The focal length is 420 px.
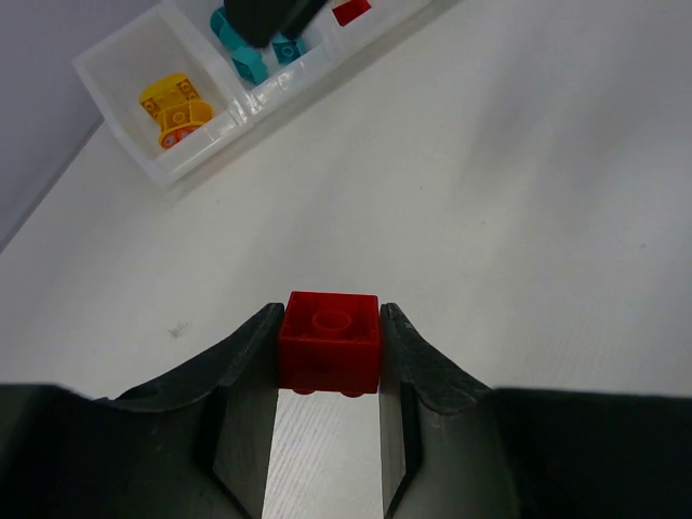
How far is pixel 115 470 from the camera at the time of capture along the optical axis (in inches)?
1.82

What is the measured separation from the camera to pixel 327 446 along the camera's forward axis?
1.113 ft

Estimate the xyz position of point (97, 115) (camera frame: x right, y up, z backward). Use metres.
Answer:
(-0.312, 0.193, -0.534)

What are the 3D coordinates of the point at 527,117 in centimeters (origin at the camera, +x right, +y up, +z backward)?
(18.4, 14.8, -41.7)

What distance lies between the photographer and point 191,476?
0.06 meters

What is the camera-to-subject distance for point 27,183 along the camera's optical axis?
50.0 centimetres

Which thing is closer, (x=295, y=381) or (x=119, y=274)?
(x=295, y=381)

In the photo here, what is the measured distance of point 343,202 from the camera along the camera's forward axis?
41.8 cm

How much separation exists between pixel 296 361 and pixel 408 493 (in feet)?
0.19

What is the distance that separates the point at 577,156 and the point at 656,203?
78 mm

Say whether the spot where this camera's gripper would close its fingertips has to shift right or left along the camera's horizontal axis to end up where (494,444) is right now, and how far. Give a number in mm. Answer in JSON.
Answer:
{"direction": "right", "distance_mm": 20}

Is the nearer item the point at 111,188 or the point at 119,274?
the point at 119,274

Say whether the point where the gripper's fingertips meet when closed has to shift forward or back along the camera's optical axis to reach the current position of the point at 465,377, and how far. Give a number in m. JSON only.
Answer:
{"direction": "back", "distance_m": 0.065}

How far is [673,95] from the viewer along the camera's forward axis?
0.40 metres

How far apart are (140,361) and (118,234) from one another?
0.15 metres

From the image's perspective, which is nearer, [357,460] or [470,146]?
[357,460]

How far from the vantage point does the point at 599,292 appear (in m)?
0.34

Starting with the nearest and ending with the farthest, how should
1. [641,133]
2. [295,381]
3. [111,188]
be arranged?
[295,381], [641,133], [111,188]

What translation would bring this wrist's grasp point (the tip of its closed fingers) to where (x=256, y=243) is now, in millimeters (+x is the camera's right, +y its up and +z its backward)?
(-79, 39, -270)

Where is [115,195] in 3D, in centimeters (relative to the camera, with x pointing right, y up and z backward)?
(-25.7, 8.1, -47.6)

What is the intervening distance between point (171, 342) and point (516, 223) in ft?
1.10

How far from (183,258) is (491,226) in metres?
0.30

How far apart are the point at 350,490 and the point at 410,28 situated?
48.0 cm

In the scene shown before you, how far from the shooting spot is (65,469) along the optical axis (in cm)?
3.8

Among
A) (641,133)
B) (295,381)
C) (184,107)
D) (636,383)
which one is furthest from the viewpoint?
(184,107)

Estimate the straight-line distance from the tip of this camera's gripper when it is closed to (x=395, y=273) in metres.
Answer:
0.24

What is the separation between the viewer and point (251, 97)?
432mm
